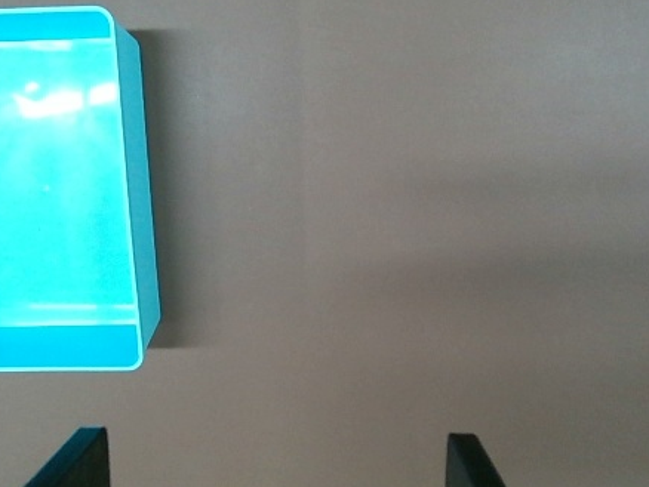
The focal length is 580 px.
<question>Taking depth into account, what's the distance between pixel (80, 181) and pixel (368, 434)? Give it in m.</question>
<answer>Roughly 0.420 m in a straight line.</answer>
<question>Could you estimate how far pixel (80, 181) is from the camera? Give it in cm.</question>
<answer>About 59.1 cm.</answer>
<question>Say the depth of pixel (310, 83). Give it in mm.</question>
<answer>About 576 mm from the camera.</answer>
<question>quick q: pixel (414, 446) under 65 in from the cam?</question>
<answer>yep</answer>
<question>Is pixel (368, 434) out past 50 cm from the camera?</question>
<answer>yep</answer>
